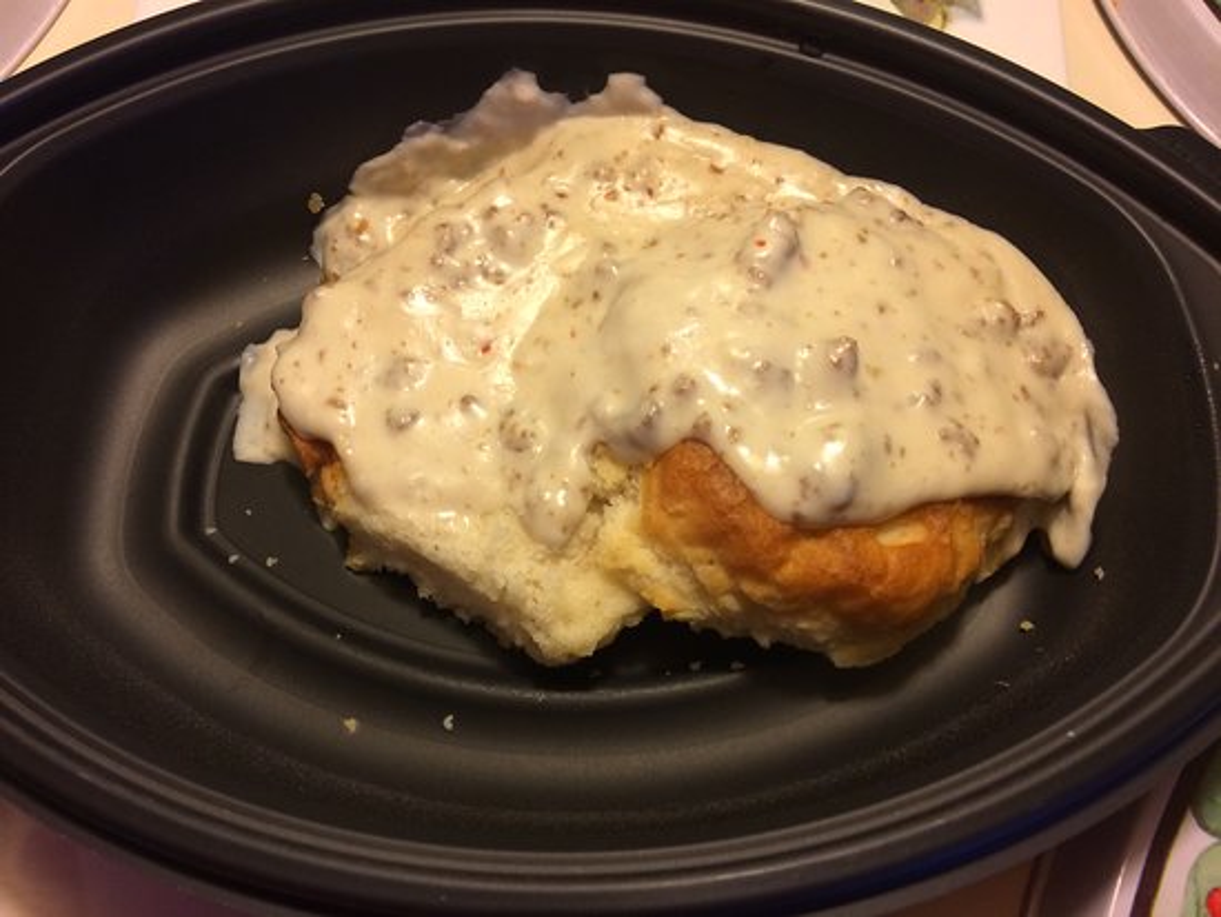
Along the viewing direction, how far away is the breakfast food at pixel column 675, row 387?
32.8 cm

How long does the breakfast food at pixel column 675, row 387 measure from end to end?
15.5 cm

